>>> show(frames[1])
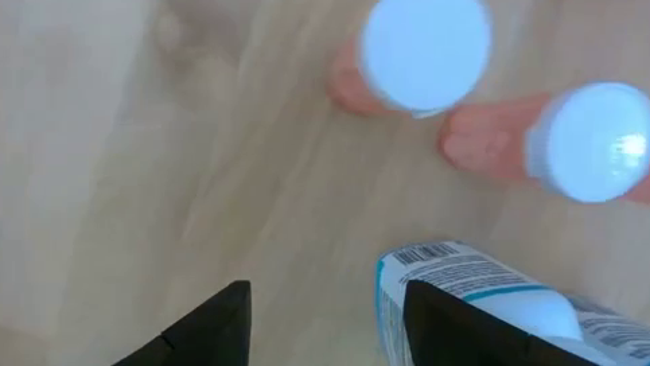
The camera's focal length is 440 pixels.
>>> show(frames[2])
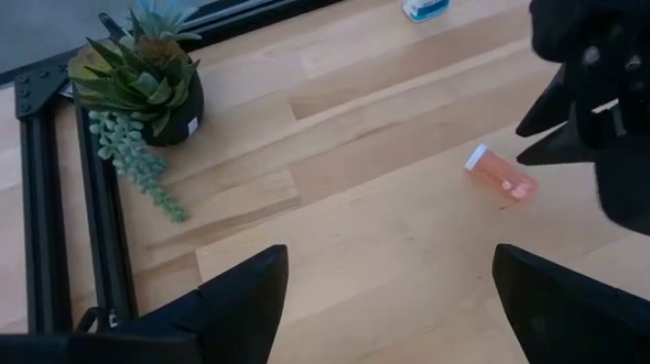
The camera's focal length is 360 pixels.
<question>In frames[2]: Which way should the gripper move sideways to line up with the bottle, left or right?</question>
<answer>right</answer>
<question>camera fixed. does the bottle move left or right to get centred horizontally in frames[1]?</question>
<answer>left</answer>
